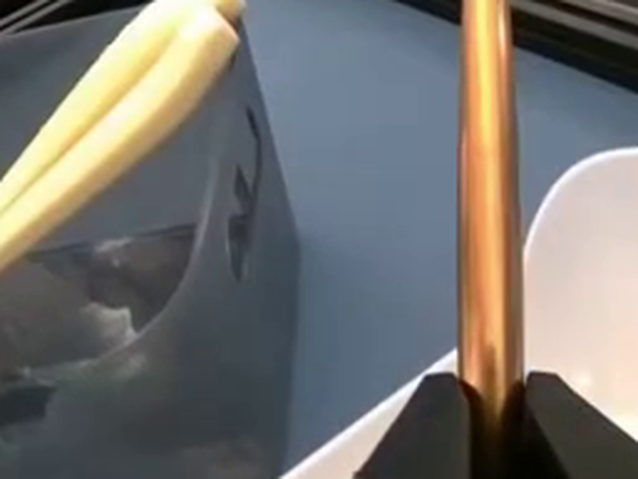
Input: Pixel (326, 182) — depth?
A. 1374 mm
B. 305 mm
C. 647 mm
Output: B. 305 mm
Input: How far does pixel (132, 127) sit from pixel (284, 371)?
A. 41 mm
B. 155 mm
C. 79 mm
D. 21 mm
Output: C. 79 mm
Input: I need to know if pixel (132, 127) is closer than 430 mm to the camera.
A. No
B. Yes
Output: B. Yes
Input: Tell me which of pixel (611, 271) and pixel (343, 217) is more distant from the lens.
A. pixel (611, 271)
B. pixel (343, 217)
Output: B. pixel (343, 217)
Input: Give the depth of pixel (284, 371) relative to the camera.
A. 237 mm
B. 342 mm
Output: A. 237 mm
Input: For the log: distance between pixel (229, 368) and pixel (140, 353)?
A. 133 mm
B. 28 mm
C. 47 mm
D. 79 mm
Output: B. 28 mm
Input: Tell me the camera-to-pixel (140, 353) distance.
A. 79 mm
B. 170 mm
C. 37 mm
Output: B. 170 mm
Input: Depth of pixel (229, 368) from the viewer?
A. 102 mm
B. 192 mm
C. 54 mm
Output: B. 192 mm
